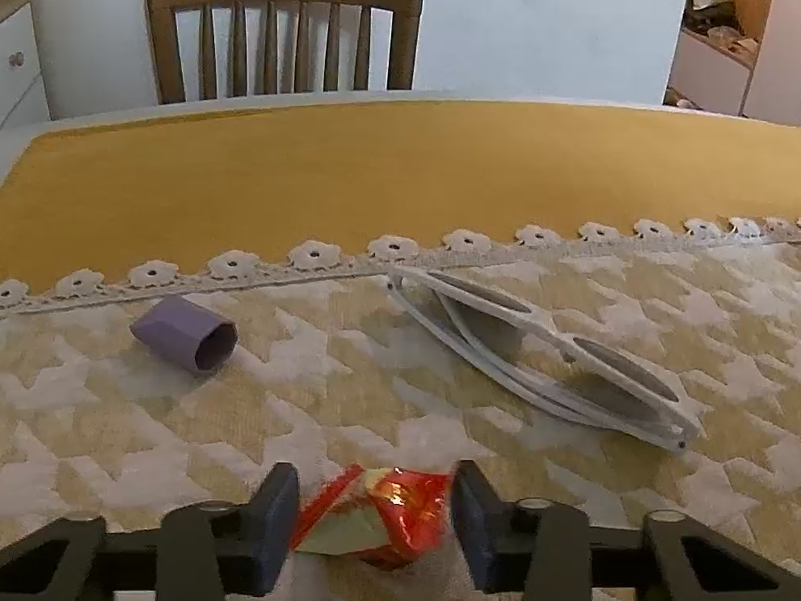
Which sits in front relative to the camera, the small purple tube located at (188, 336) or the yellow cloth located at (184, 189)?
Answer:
small purple tube
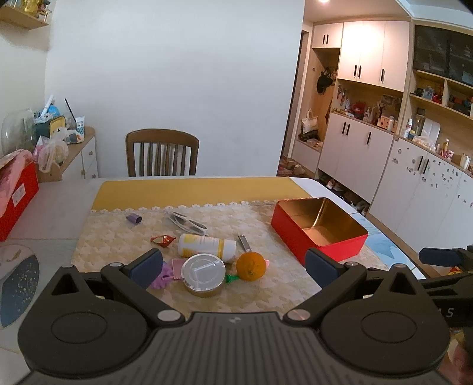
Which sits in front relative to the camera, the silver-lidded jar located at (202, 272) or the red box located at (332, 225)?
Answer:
silver-lidded jar
